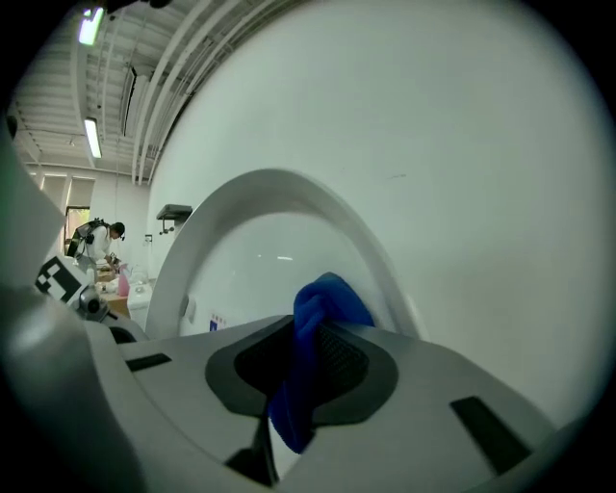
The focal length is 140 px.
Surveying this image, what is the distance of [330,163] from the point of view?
0.20 m

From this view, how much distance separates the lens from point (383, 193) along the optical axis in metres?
0.16

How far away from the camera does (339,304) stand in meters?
0.10

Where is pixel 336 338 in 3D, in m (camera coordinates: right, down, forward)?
(0.016, 0.053, 0.076)

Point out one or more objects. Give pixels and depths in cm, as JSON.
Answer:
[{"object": "blue cloth", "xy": [322, 302], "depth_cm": 10.0}]

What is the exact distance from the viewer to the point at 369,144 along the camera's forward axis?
0.17m

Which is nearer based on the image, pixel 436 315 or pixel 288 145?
pixel 436 315

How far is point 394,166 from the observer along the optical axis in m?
0.16

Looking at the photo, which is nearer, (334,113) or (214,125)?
(334,113)

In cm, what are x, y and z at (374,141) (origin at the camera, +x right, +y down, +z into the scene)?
(9.2, -14.7, 16.6)

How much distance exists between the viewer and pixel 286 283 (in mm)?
144

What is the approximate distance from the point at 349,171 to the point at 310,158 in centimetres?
7.4

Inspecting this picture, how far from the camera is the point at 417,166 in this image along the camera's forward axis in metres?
0.14

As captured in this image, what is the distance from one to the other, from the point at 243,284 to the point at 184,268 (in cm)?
13.8

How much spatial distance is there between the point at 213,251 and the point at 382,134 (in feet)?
1.00

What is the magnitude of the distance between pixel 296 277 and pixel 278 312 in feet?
0.13

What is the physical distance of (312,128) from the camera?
214 millimetres

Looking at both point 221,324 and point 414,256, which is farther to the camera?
point 221,324
